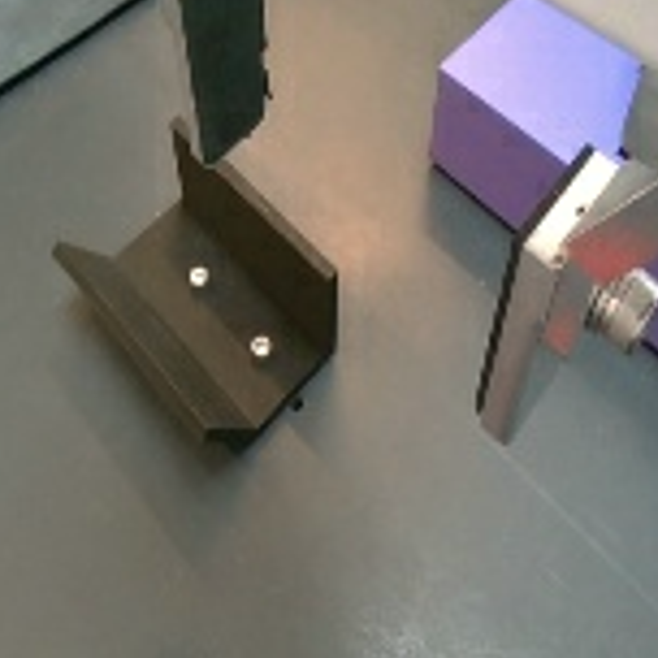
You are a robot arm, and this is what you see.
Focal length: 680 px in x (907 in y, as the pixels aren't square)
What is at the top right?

A purple box-shaped block

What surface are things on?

A smooth grey surface

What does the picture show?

A dark angled holder with two screws sits on a grey surface near a purple block, with gripper jaws at the top and right.

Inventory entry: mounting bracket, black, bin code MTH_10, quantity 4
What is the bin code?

MTH_10

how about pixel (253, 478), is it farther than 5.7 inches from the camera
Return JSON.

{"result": true}

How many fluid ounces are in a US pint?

There are 16 US fluid ounces in a US pint.

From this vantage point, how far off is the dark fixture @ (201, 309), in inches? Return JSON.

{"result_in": 14.3}

